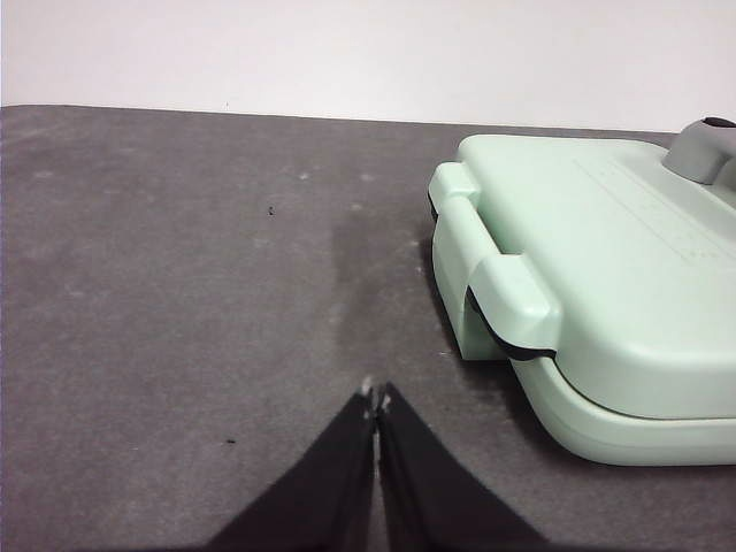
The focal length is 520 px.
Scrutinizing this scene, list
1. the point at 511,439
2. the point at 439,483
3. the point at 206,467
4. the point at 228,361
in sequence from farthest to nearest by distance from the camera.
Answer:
the point at 228,361, the point at 511,439, the point at 206,467, the point at 439,483

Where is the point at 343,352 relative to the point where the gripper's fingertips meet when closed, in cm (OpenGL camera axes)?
(-2.1, -1.5, -18.5)

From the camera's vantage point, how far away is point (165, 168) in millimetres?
509

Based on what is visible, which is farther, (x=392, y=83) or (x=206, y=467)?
(x=392, y=83)

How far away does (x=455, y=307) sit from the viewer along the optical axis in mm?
303

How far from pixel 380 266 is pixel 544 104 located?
1.498 ft

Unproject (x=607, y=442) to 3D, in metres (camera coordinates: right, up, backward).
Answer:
(0.097, -0.069, -0.220)

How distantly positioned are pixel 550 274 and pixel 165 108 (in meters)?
0.583

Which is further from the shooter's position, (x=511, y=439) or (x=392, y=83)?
(x=392, y=83)

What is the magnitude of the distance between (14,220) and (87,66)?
30.7 cm

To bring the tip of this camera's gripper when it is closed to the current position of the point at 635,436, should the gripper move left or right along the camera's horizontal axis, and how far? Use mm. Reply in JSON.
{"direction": "right", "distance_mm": 105}

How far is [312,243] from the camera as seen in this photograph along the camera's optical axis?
1.348 feet

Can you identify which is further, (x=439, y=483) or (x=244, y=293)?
(x=244, y=293)

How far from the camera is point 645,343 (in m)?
0.201

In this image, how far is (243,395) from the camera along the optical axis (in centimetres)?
27.4

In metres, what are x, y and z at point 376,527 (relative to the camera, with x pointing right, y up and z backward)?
(0.000, -0.106, -0.222)

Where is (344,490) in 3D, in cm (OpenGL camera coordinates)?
(-0.5, -3.2, -7.8)

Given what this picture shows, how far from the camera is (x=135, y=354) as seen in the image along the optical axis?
292mm

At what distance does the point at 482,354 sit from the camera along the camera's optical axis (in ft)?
0.979

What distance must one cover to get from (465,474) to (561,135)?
2.277 ft

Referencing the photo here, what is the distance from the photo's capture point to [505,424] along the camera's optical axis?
0.893ft

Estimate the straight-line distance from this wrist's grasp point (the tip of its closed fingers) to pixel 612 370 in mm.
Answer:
121

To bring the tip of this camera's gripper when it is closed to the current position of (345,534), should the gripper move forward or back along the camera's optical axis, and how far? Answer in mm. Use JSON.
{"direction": "back", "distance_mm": 42}

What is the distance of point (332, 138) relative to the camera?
0.626m

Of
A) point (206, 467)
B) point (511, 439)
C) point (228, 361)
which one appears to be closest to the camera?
point (206, 467)

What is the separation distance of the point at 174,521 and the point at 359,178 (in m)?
0.378

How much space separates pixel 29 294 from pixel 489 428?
0.289 metres
